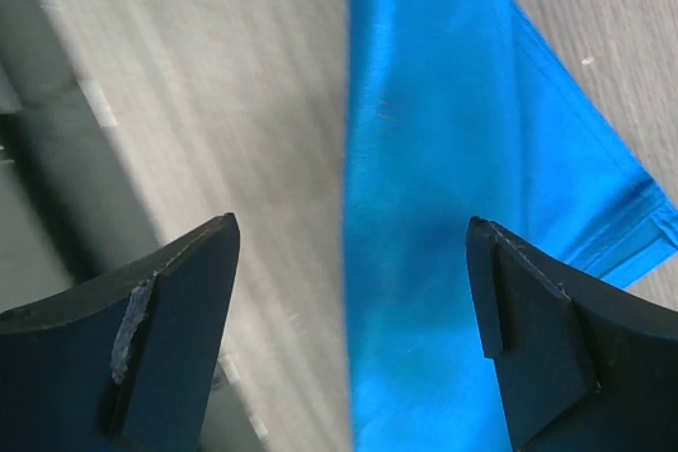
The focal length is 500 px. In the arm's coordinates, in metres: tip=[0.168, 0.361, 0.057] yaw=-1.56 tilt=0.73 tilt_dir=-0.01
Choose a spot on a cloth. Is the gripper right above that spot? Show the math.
Cloth: pixel (471, 123)
Where the gripper would land: (352, 212)
Gap right in the image: about 0.041 m
Gap up in the image: about 0.032 m
Image right, in the arm's axes = (cos(yaw), sin(yaw)) = (cos(-1.56), sin(-1.56)) = (0.011, -1.000)
Image up, in the arm's axes = (-sin(yaw), cos(yaw)) = (1.000, 0.011)
Move = gap right * image right + gap up * image up = 0.041 * (0.011, -1.000) + 0.032 * (1.000, 0.011) = (0.032, -0.041) m
New position = tip + move = (0.168, 0.361) + (0.032, -0.041) = (0.200, 0.320) m
Distance to move = sqrt(0.032^2 + (-0.041)^2) = 0.052 m
Lined up (within 0.02 m)? 0.052 >= 0.02, so no
